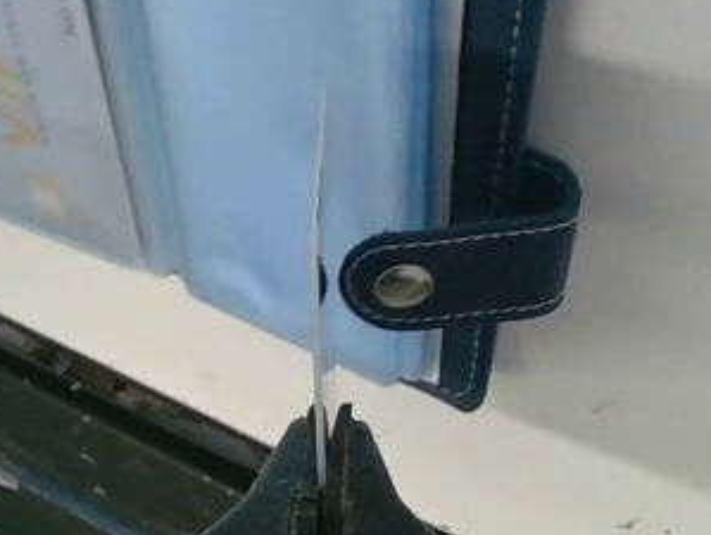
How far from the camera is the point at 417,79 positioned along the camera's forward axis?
0.498ft

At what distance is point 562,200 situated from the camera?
154 millimetres

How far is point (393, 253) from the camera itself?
0.482ft

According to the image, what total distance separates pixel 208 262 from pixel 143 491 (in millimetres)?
138

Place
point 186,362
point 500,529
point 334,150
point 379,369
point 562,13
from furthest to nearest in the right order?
point 186,362 → point 500,529 → point 379,369 → point 334,150 → point 562,13

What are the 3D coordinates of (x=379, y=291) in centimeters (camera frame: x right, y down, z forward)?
(0.4, 0.4, 15.2)

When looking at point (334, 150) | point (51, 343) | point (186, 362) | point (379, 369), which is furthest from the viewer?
point (51, 343)

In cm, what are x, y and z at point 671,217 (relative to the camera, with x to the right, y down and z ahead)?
(5.4, -0.8, 15.8)

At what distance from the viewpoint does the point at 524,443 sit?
0.208 m

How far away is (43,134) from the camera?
0.210m

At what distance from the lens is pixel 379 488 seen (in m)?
0.110

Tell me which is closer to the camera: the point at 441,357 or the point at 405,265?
the point at 405,265

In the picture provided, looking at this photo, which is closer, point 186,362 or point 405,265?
point 405,265

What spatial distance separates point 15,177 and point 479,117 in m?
0.125

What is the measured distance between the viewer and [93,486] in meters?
0.331

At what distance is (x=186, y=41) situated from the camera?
0.172 meters

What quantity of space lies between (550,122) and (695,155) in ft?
0.079

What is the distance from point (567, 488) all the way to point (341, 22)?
0.387ft

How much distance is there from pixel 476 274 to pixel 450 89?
0.030 metres

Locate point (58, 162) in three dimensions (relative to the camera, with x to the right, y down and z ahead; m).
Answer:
(-0.067, -0.024, 0.214)

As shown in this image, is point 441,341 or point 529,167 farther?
point 441,341

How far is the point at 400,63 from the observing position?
0.151m

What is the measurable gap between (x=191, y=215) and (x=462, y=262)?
74 millimetres
